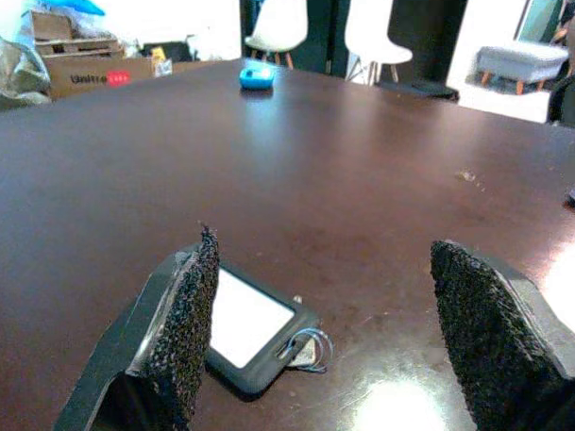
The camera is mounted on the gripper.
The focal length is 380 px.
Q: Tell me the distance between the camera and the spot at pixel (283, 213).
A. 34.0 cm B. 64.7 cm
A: A
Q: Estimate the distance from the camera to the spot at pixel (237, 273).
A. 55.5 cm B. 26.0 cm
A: B
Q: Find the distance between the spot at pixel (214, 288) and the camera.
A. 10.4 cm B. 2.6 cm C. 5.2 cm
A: A
